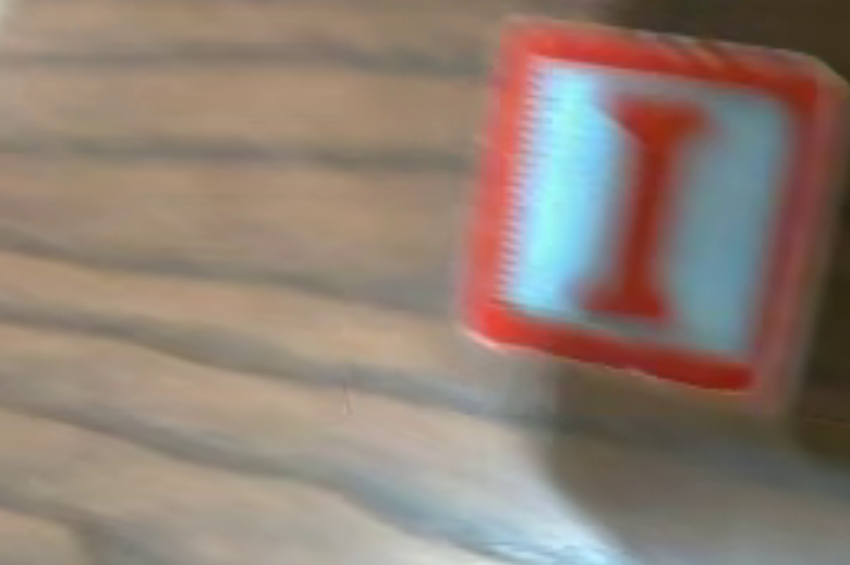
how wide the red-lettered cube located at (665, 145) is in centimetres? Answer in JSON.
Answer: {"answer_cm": 3.0}
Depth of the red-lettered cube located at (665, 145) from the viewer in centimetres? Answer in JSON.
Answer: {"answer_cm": 9.2}
